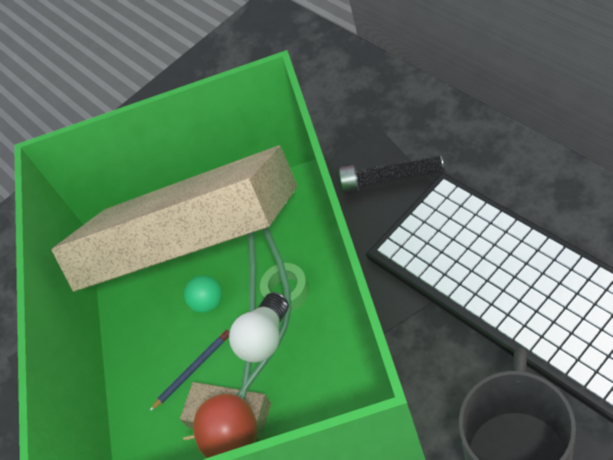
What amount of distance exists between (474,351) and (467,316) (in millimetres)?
34

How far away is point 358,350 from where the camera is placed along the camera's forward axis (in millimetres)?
788

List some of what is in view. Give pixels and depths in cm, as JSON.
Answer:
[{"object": "bulb", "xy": [259, 329], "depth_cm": 70.0}]

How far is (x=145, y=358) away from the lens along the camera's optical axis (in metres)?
0.839

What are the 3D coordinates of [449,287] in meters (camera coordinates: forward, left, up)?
(0.786, -0.142, -0.058)

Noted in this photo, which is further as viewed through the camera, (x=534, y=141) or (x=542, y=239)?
(x=534, y=141)

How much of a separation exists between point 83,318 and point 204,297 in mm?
131

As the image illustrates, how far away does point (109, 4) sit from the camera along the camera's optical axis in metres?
2.217

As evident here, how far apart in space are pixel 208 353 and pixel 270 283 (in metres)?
0.097

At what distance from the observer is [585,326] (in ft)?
2.401

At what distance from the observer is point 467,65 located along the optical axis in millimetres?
1182

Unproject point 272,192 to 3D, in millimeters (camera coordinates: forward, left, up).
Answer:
(731, 32, 34)

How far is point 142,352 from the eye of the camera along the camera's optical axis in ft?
2.768

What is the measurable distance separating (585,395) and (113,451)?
454 millimetres

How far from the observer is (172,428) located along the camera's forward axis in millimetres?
786

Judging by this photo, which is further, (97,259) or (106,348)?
(106,348)

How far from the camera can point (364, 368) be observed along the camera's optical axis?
77.6 centimetres

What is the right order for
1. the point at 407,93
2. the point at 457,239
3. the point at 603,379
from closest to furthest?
the point at 603,379 < the point at 457,239 < the point at 407,93
